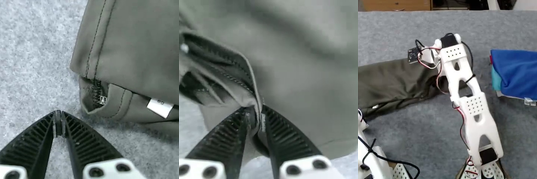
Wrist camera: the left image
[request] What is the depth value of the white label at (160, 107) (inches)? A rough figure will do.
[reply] Roughly 5 inches.
